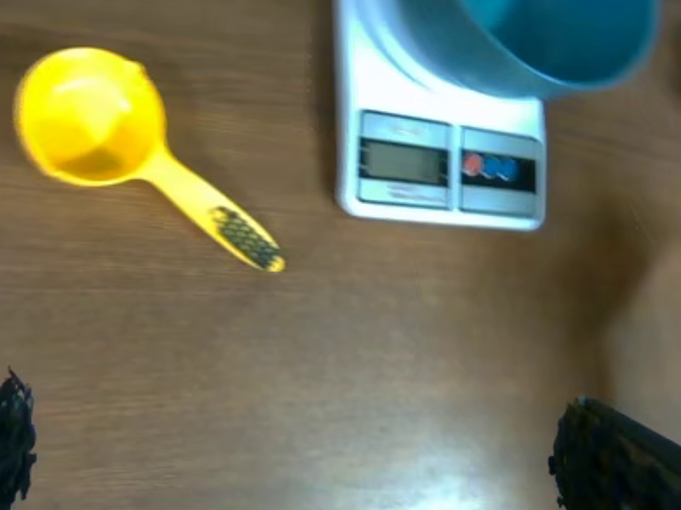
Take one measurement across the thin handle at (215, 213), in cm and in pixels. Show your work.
Actual size ≈ 9.3 cm
Opposite edges: (152, 161), (282, 269)
Size in pixels = √((282 − 152)² + (269 − 161)²) = 169 px
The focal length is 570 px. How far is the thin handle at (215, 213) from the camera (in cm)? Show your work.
Depth = focal length × actual size ÷ size in pixels = 570 × 9.3 ÷ 169 = 31.4 cm
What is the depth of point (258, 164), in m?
0.327
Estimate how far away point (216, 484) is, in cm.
28.7
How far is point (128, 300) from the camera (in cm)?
28.6
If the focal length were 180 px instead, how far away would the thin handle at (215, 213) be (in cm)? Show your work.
Depth = focal length × actual size ÷ size in pixels = 180 × 9.3 ÷ 169 = 9.9 cm
